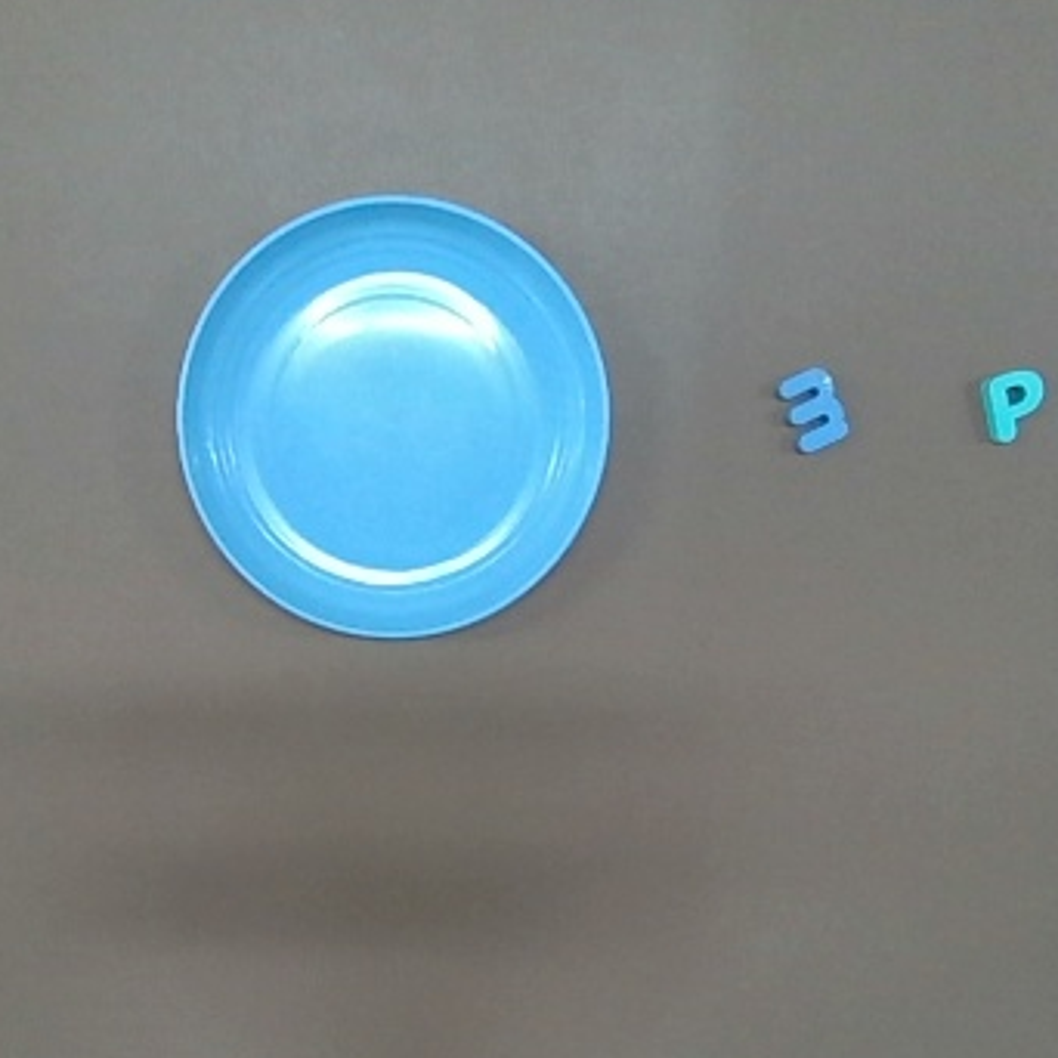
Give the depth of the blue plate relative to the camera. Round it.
56 cm
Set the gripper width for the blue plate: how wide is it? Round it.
20 cm
